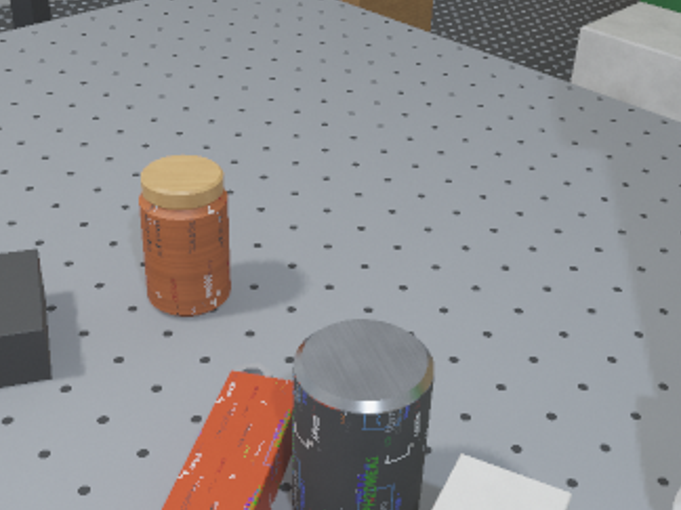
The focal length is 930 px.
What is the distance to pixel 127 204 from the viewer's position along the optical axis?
0.821m

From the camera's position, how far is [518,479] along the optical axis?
1.508ft

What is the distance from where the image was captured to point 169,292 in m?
0.675

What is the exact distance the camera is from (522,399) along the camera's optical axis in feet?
2.059

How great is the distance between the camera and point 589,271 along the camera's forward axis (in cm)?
75.8

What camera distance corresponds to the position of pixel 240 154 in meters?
0.907

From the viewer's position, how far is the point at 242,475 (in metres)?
0.519

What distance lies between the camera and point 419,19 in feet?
6.594

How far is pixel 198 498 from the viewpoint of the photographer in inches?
19.87

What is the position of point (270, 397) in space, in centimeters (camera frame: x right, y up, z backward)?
(-4.2, -8.6, -57.1)
